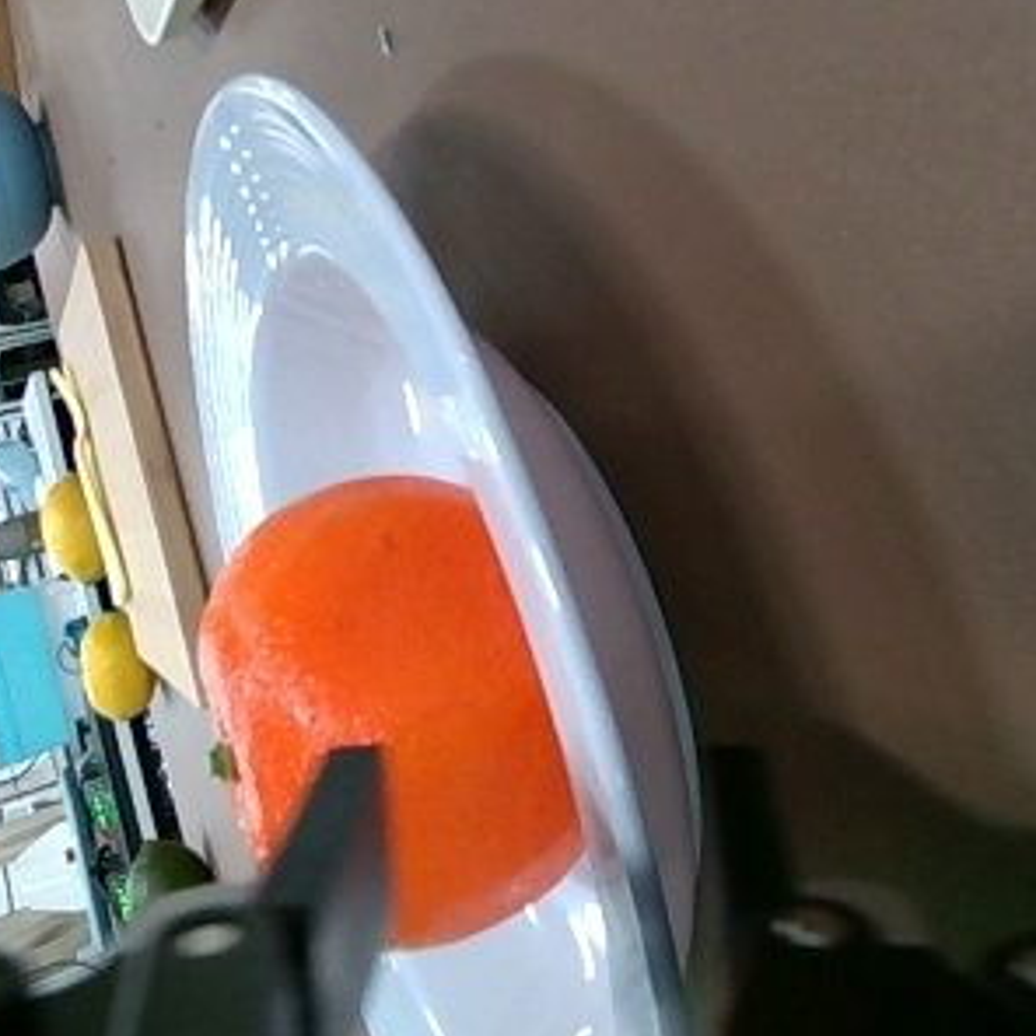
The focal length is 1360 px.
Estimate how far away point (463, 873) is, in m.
0.18
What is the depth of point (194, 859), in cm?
103.1
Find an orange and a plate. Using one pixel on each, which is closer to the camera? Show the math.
Orange: at (362, 621), depth ~ 18.5 cm
Plate: at (533, 1034), depth ~ 23.9 cm
Comparison: 18.5 < 23.9
Closer to the camera: orange
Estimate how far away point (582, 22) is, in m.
0.18
